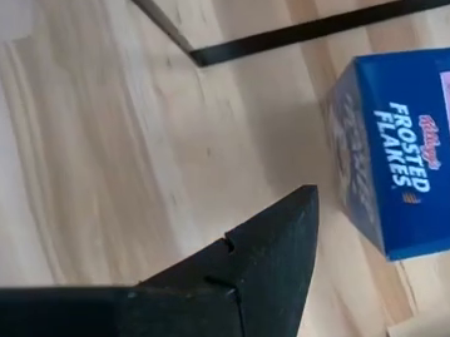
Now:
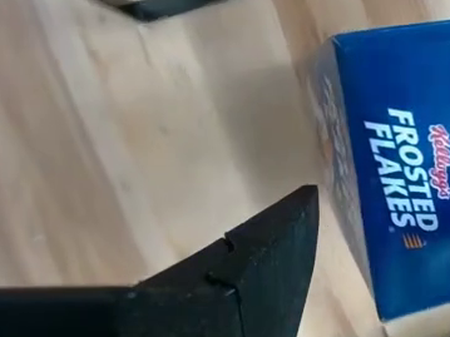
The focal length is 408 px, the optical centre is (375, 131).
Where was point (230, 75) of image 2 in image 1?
[266, 110]
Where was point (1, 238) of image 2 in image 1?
[68, 242]
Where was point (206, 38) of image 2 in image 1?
[249, 80]
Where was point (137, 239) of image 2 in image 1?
[180, 247]
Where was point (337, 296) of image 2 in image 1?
[349, 303]
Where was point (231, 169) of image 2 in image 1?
[263, 188]
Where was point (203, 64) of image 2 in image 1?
[245, 100]
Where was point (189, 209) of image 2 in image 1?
[226, 221]
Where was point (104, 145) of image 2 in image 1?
[160, 165]
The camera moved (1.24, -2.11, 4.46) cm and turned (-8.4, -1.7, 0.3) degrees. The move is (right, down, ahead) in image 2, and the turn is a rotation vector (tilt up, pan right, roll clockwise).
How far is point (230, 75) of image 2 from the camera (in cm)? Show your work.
In image 1: (266, 110)
Lens distortion: small
Corrected for the turn = (266, 110) rotated by (8.4, 1.7, -0.3) degrees = (277, 50)
Parallax in x = 277 − 230 = 47 px
Pixels from centre = 277 − 375 = -98 px
Depth = (focal length × move right − pixels from centre × move ahead) / parallax = (408 × 1.24 − (-98) × 4.46) / 47 = (505.92 − (-437.08)) / 47 = 943 / 47 = 20.1 cm
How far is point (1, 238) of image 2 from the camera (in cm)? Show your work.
In image 1: (68, 242)
Lens distortion: too large to triangulate
Estimated depth ≈ 18.7 cm
